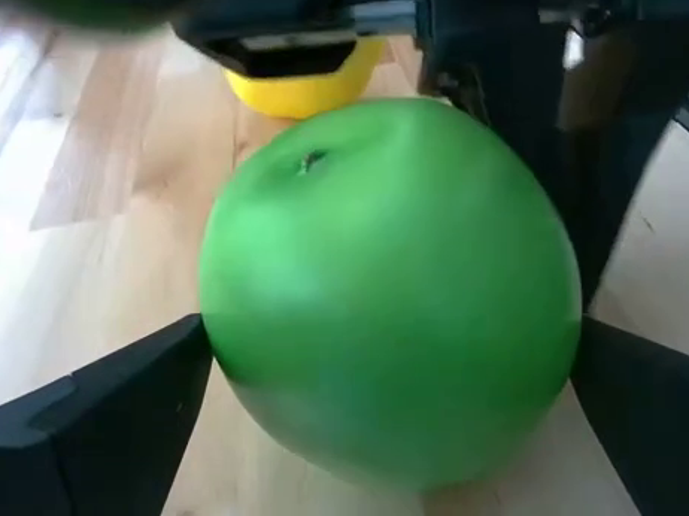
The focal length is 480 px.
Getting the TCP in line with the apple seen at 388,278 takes 0.1 inches left and 1.0 inches up.
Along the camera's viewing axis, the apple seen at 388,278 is 3.0 inches out.
